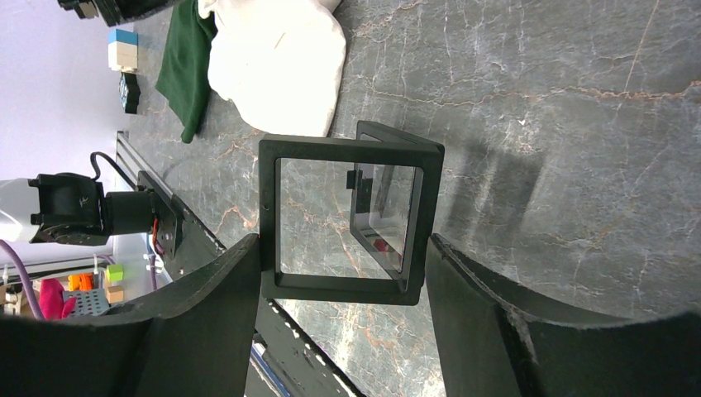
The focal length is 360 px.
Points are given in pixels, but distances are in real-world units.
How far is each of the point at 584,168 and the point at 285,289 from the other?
0.131 metres

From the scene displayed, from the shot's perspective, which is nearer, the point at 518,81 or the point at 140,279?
the point at 518,81

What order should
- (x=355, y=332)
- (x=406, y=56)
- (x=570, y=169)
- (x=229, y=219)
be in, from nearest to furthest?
(x=570, y=169), (x=406, y=56), (x=355, y=332), (x=229, y=219)

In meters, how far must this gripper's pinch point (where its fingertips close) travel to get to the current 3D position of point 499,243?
0.076

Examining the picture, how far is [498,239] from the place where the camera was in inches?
6.66

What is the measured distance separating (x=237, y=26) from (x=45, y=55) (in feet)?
1.920

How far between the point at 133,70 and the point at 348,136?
1.859ft

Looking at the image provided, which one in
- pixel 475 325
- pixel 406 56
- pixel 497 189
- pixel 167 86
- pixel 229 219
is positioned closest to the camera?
pixel 475 325

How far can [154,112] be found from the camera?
1.815ft

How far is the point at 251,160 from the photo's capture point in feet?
1.103

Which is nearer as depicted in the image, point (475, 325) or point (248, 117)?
point (475, 325)

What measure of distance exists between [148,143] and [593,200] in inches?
24.56

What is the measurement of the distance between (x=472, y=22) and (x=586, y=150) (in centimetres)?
8.2

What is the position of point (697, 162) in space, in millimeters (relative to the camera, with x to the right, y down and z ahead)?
(117, -12, 119)

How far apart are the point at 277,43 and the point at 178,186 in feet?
1.014

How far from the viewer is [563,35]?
5.74 inches

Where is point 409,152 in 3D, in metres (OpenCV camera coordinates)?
(0.023, -0.018, 0.133)

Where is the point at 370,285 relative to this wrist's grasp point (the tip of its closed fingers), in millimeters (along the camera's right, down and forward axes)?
(11, 20, 3)

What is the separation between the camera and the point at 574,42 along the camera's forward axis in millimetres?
143

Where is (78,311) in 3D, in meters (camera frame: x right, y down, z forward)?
(-0.596, 0.246, 0.779)

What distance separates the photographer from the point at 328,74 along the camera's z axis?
9.52 inches

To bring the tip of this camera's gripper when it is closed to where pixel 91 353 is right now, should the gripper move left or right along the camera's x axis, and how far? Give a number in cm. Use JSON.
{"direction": "left", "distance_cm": 3.4}

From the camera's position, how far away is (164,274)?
0.532 metres

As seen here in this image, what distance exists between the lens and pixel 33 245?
752 mm

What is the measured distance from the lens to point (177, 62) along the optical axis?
17.11 inches

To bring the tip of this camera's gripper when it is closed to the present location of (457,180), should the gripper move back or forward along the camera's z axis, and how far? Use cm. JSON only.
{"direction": "forward", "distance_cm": 3.4}
